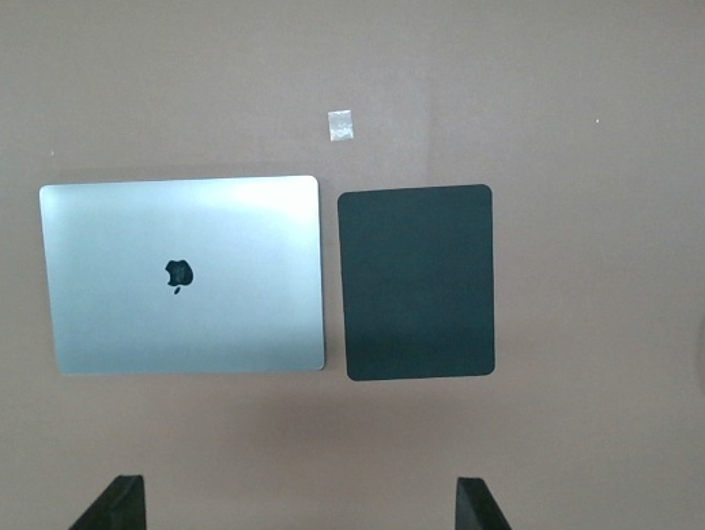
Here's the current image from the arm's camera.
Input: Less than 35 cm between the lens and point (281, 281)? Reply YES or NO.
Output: NO
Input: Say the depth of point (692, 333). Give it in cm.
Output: around 57.7 cm
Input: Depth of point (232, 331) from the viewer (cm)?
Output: around 57.2 cm
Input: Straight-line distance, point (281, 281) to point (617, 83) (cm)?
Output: around 40.1 cm
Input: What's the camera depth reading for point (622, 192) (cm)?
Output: around 56.3 cm
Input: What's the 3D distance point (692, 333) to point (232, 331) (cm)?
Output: around 50.0 cm
